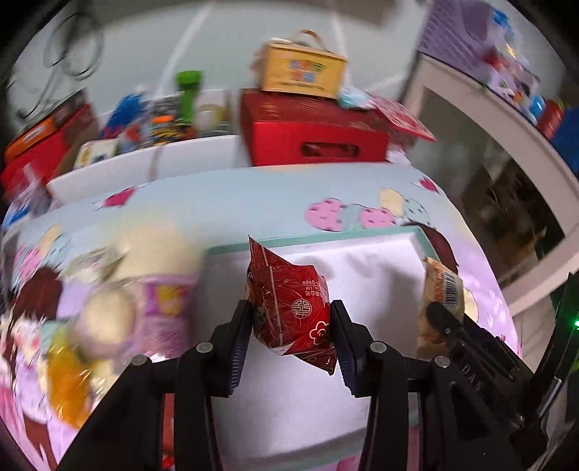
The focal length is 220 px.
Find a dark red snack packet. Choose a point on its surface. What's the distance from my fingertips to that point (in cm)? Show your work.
Where the fingertips would meet: pixel (288, 307), depth ≈ 13.1 cm
Dark red snack packet: pixel (288, 295), depth ≈ 10.7 cm
Forward = object depth − fingertip depth = 10.7 − 13.1 = -2.4 cm
Right of the fingertips ≈ 0.0 cm
Down from the fingertips ≈ -1.3 cm
Straight-line distance = √(forward² + right² + down²) = √((-2.4)² + 0.0² + (-1.3)²) = 2.7 cm
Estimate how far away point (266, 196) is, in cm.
32.0
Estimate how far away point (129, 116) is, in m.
0.387
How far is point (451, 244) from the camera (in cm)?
31.7
